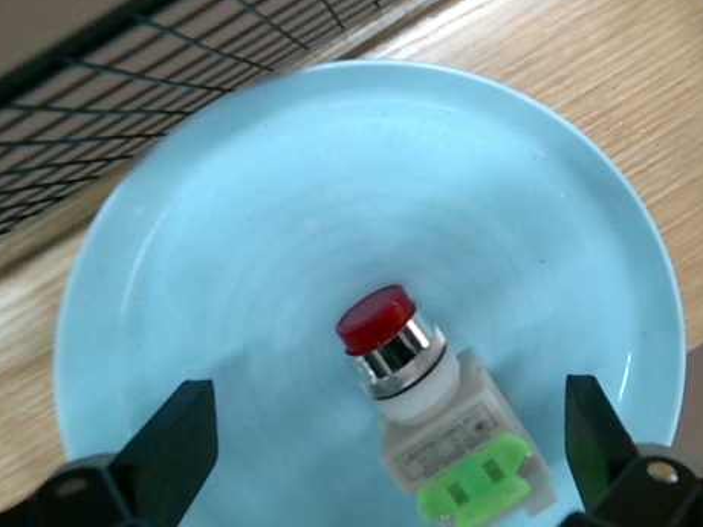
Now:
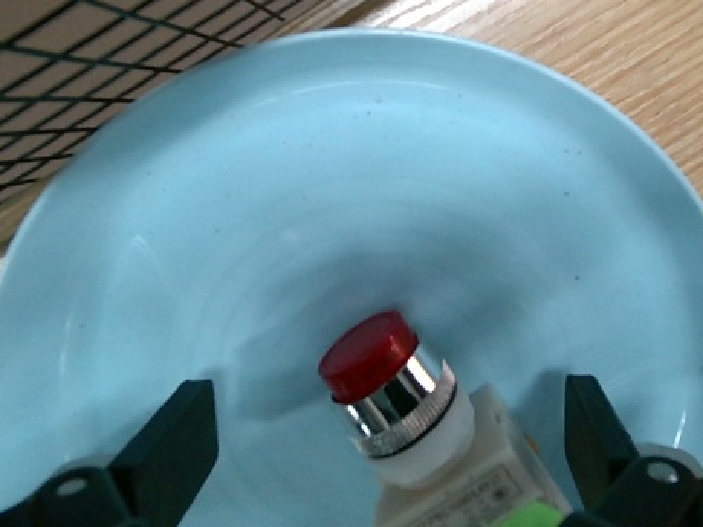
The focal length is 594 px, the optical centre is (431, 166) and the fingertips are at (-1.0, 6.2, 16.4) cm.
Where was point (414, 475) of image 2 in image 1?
[411, 413]
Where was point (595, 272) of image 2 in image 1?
[557, 256]
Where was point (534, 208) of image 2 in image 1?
[508, 204]
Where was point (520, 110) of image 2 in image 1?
[498, 125]
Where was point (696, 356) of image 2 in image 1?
[636, 325]
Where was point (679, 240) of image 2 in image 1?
[623, 231]
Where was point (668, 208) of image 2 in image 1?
[615, 206]
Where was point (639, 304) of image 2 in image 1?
[591, 284]
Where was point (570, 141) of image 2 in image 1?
[538, 150]
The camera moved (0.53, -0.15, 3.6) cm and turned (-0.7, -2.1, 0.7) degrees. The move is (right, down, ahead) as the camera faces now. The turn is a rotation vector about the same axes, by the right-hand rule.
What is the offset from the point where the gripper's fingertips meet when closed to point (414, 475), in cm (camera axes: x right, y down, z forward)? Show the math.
Match in image 1: (411, 413)
Lens distortion: small
Corrected for the turn = (411, 413) rotated by (0.7, 2.1, -0.7) degrees = (436, 405)
Parallax in y = 405 - 475 = -70 px
Pixels from centre = 405 - 166 = 239 px
Depth = (focal length * move down - pixels from centre * move ahead) / parallax = (594 * (-0.15) - 239 * 3.6) / (-70) = (-89.1 - 860.4) / (-70) = -949.5 / (-70) = 13.6 cm
Right of the camera = (x - centre x) * depth / focal length = (414 - 431) * 13.6 / 594 = -0.4 cm
Down from the camera = (y - centre y) * depth / focal length = (475 - 166) * 13.6 / 594 = 7.1 cm
Offset = (right, down, depth) - fingertips = (-0.4, 7.1, 13.6) - (-1.0, 6.2, 16.4) = (0.6, 0.9, -2.8) cm
Would closing now pinch that exact spot? maybe
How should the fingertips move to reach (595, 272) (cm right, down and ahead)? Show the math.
Match in image 1: (557, 256)
Lens distortion: small
Corrected for the turn = (557, 256) rotated by (0.7, 2.1, -0.7) degrees = (581, 248)
Parallax in y = 248 - 272 = -24 px
Pixels from centre = 248 - 166 = 82 px
Depth = (focal length * move down - pixels from centre * move ahead) / parallax = (594 * (-0.15) - 82 * 3.6) / (-24) = (-89.1 - 295.2) / (-24) = -384.3 / (-24) = 16.0 cm
Right of the camera = (x - centre x) * depth / focal length = (595 - 431) * 16.0 / 594 = 4.4 cm
Down from the camera = (y - centre y) * depth / focal length = (272 - 166) * 16.0 / 594 = 2.9 cm
Offset = (right, down, depth) - fingertips = (4.4, 2.9, 16.0) - (-1.0, 6.2, 16.4) = (5.4, -3.3, -0.4) cm
Would closing now pinch that exact spot? no
